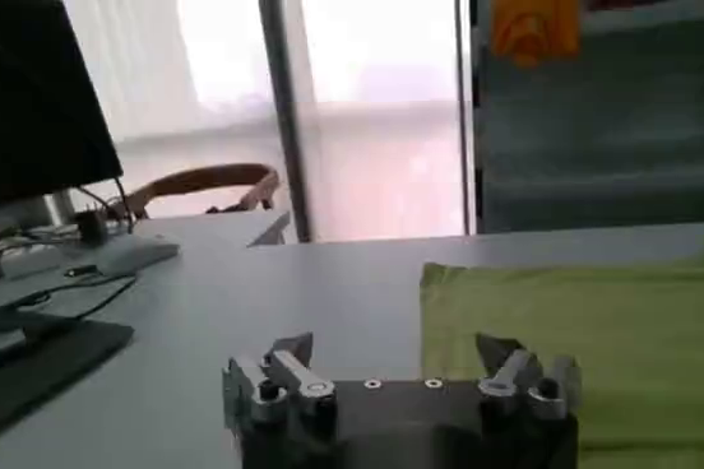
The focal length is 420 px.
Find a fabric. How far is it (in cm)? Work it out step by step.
Pixel: (537, 28)
Opposite edges: (492, 33), (579, 33)
Size in pixels = 579 − 492 = 87 px
True size ≈ 18.2 cm
Distance from the camera = focal length × true size / size in pixels = 420 × 18.2 / 87 = 87.9 cm
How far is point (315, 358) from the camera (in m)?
0.327
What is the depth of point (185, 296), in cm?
46.9
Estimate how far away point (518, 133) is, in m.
1.344
